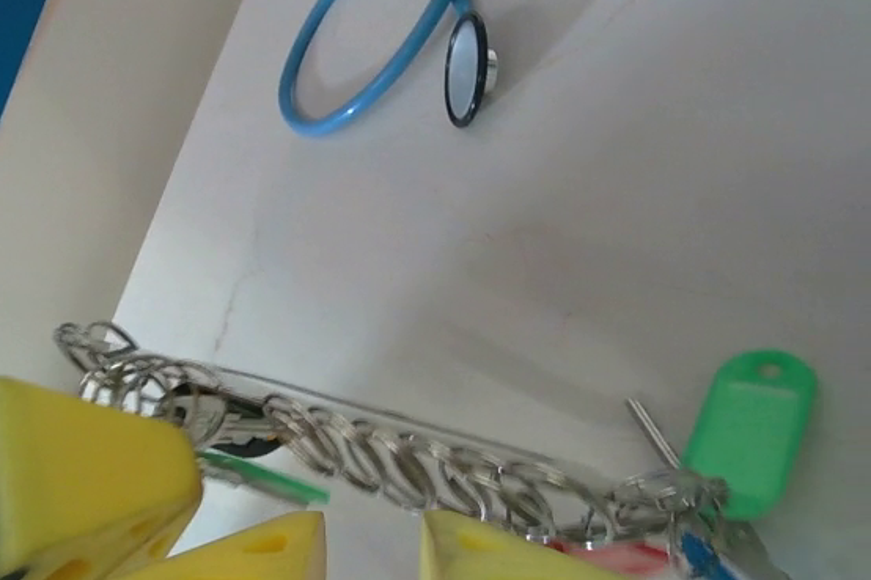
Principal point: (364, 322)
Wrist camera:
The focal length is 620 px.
How far is the green key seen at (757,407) from the closed-fingertip point along each camera axis (x right, y down, z forward)? Report x, y, z in inches, measured from the fingertips.
(3.9, -0.5, 2.4)
Using the camera's axis convention (x right, y down, z forward), give the vector in inches that goes from the gripper's fingertips to the blue stethoscope.
(1.7, -5.6, 6.4)
